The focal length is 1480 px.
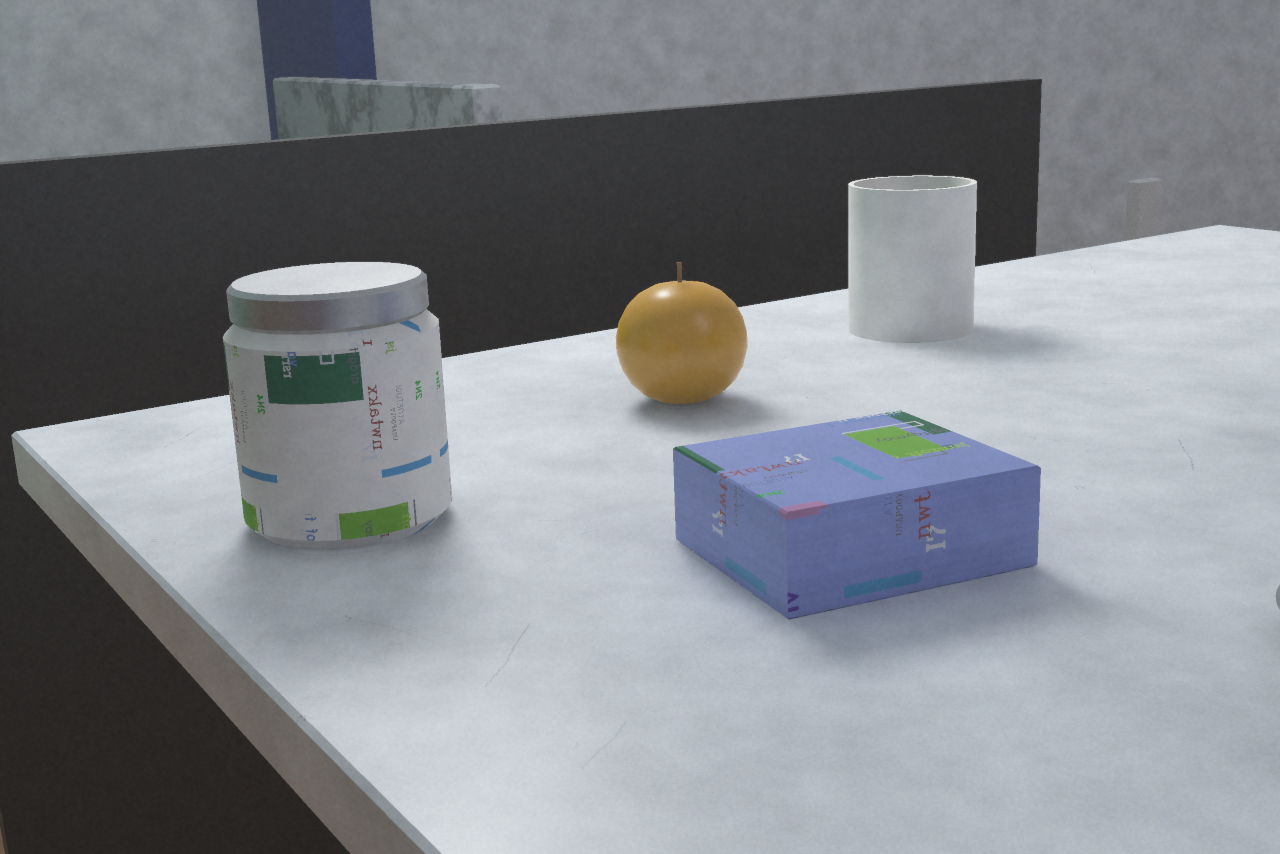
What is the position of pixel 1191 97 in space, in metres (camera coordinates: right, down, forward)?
(1.543, -0.922, 4.149)

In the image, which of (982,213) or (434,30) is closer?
(982,213)

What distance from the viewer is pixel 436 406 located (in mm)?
579

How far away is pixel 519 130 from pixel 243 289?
591 mm

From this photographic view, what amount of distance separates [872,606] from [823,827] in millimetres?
141

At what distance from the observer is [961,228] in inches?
34.03

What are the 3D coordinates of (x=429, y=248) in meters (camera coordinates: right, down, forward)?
(-0.156, -0.132, 1.098)

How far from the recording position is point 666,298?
28.85 inches

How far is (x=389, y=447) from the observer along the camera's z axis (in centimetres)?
56.0

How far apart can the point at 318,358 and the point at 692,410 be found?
0.250m

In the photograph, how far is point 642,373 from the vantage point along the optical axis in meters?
0.736

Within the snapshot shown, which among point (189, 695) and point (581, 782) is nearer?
point (581, 782)

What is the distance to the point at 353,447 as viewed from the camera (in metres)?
0.553

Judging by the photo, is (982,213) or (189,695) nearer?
(189,695)

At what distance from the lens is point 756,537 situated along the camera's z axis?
1.636 feet

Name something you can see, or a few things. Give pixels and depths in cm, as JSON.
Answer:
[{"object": "mug", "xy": [911, 258], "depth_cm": 86.1}, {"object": "jar", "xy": [337, 404], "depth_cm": 54.8}]

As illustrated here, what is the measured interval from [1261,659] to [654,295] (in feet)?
1.212

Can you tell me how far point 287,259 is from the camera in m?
1.039
